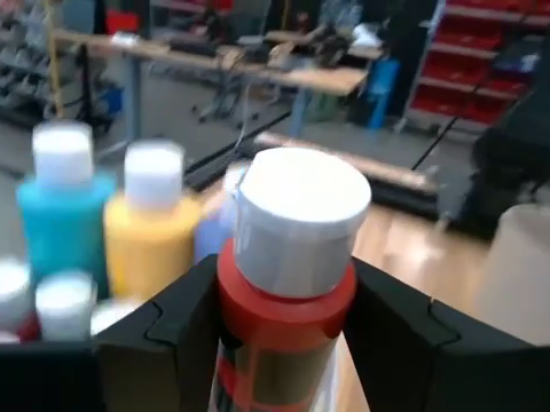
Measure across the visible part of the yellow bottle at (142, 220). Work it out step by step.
Physical size ≈ 4.5 cm
Endpoints: (104, 220), (198, 220)
Size in the image = 198 − 104 = 94 px
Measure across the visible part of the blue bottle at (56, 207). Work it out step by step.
Physical size ≈ 4.0 cm
Endpoints: (18, 205), (102, 211)
Size in the image = √((102 − 18)² + (211 − 205)²) = 84 px
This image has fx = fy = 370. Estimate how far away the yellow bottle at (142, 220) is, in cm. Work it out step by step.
Depth = focal length × physical size / size in the image = 370 × 4.5 / 94 = 17.7 cm
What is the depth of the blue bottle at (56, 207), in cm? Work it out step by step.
Depth = focal length × physical size / size in the image = 370 × 4.0 / 84 = 17.6 cm
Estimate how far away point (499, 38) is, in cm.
355.7
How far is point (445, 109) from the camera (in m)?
3.894
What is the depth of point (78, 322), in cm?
17.4
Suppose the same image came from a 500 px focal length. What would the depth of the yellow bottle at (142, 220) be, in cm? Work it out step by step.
Depth = focal length × physical size / size in the image = 500 × 4.5 / 94 = 23.9 cm
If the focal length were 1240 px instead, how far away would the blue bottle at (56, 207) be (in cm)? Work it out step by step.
Depth = focal length × physical size / size in the image = 1240 × 4.0 / 84 = 59.0 cm
